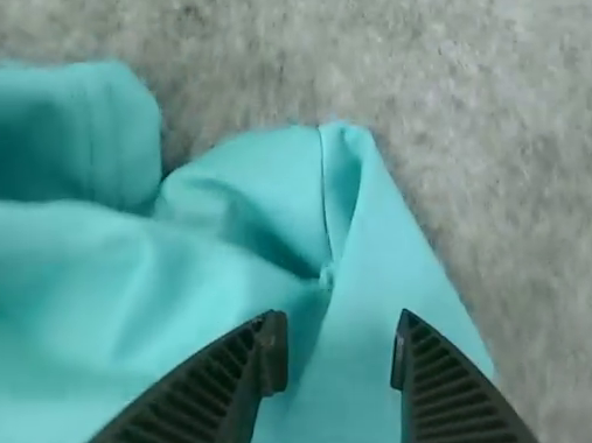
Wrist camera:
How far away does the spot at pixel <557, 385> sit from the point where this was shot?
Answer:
The depth is 183 mm.
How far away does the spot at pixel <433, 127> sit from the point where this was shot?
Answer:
The depth is 176 mm.
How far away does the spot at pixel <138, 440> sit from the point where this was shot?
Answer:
The depth is 86 mm.
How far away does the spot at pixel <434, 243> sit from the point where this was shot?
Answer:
The depth is 177 mm.
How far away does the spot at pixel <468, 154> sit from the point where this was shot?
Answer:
The depth is 177 mm.
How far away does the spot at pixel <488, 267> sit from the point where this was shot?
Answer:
The depth is 179 mm.
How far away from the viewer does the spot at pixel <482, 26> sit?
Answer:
Around 176 mm.
